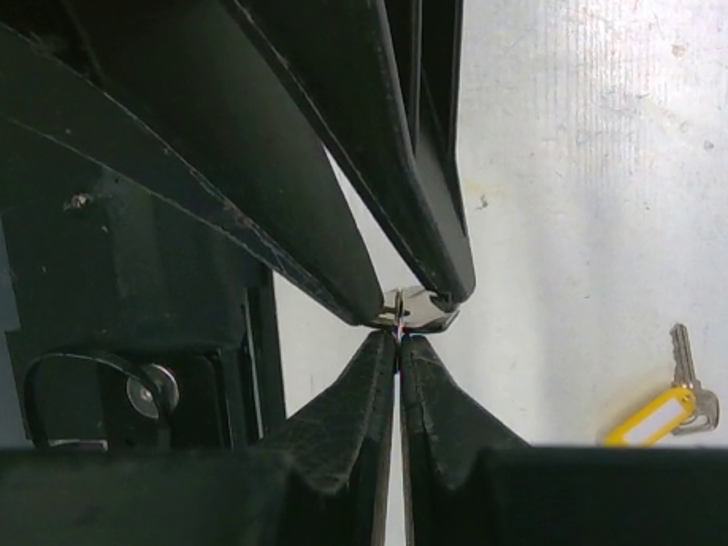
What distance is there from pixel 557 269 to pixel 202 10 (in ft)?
0.731

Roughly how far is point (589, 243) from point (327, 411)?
21.9 cm

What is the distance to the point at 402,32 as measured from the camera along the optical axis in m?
0.101

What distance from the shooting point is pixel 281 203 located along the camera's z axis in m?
0.110

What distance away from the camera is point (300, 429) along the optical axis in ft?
0.291

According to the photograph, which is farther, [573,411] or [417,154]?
[573,411]

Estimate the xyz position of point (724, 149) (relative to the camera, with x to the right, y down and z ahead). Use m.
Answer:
(0.157, -0.054, 0.261)

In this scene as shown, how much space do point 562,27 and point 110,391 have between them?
29.0 cm

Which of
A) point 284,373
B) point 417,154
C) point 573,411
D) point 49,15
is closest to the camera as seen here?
point 49,15

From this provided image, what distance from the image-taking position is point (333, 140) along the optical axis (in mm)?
91

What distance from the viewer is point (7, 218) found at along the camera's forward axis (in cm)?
35.2

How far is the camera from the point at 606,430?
0.294 metres

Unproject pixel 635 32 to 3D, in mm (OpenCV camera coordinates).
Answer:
(118, -104, 261)

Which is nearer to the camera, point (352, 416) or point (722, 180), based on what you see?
point (352, 416)

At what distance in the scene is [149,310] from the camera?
342 millimetres

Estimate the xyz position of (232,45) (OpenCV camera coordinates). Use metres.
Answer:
(-0.022, -0.038, 0.106)

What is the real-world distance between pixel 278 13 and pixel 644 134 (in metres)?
0.237

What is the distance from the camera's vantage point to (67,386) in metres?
0.359

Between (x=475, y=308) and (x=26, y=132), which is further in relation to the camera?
(x=26, y=132)

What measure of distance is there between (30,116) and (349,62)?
45 millimetres

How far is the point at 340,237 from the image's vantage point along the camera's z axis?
12.7cm

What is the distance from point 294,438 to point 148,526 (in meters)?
0.053

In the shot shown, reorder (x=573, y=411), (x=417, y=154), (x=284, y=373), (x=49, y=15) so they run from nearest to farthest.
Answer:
(x=49, y=15) → (x=417, y=154) → (x=573, y=411) → (x=284, y=373)
